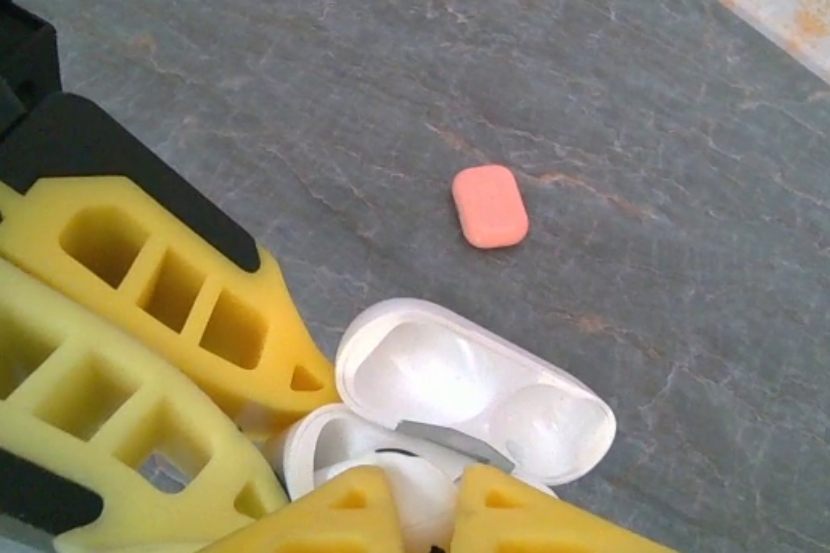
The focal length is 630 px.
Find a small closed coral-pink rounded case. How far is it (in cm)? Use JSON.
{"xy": [491, 206], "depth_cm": 41.9}
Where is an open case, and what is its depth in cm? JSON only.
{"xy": [328, 447], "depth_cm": 10.2}
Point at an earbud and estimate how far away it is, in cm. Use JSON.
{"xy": [422, 528], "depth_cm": 8.6}
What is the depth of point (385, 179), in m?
0.440
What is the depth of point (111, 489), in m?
0.080
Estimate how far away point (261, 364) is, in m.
0.102
